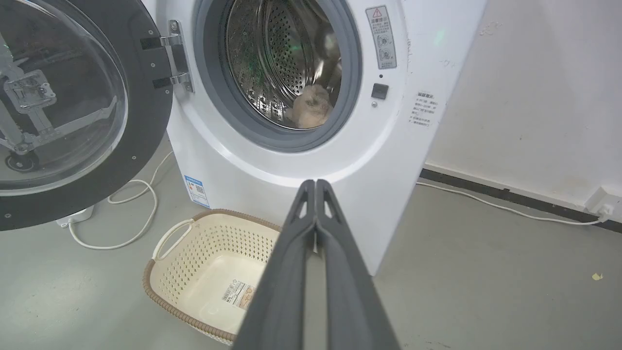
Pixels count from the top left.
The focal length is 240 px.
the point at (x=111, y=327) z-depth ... 50.5 cm.
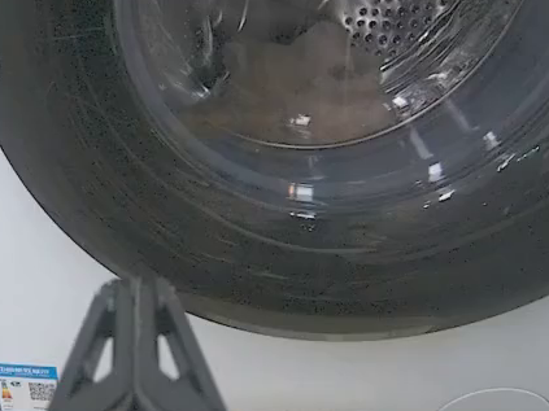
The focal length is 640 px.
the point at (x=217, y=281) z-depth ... 48.7 cm.
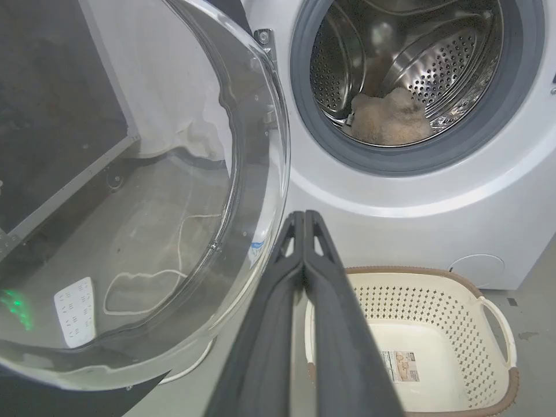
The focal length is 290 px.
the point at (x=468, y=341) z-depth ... 47.1 cm.
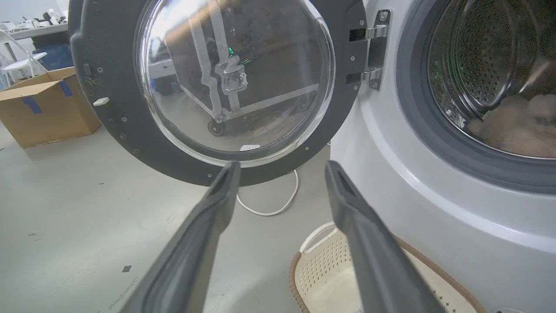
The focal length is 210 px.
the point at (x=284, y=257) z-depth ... 58.6 cm.
